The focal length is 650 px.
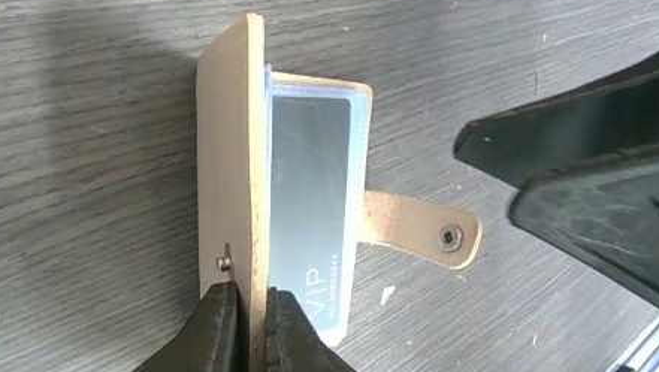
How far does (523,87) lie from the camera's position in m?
0.357

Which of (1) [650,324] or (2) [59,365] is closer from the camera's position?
(2) [59,365]

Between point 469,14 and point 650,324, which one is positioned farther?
point 650,324

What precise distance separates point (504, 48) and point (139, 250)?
222 mm

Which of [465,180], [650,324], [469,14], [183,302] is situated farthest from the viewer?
[650,324]

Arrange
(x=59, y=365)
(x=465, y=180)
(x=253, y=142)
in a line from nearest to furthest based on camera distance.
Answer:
(x=253, y=142)
(x=59, y=365)
(x=465, y=180)

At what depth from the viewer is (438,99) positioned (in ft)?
0.973

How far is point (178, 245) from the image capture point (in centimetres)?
19.9

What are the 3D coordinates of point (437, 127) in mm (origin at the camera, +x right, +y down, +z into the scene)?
(47, -26, 301)

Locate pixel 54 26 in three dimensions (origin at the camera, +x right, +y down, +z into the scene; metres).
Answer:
(-0.070, -0.041, 0.158)

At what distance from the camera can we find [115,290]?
0.185 metres

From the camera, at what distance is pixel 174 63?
18.7 cm

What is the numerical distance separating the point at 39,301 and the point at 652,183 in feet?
0.539

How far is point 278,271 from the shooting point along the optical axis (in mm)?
219

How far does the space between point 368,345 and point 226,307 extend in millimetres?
179

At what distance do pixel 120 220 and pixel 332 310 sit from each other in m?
0.095

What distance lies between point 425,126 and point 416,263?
0.064 meters

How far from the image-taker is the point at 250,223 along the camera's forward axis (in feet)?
0.396

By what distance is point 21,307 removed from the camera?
0.163 m

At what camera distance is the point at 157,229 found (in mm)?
192

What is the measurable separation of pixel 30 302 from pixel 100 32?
75 mm

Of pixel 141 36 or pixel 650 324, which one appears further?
pixel 650 324

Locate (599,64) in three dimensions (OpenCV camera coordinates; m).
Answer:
(0.168, -0.075, 0.429)
